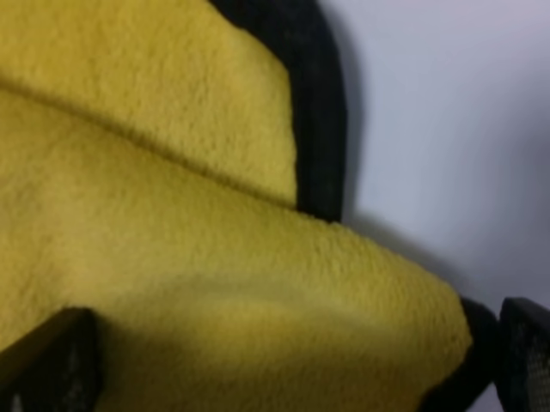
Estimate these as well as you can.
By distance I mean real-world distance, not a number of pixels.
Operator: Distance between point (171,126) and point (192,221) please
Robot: 0.021 metres
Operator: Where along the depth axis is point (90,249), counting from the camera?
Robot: 0.113 metres
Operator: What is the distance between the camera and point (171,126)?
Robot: 0.114 metres
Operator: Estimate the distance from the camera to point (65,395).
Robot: 0.109 metres
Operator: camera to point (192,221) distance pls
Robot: 0.110 metres
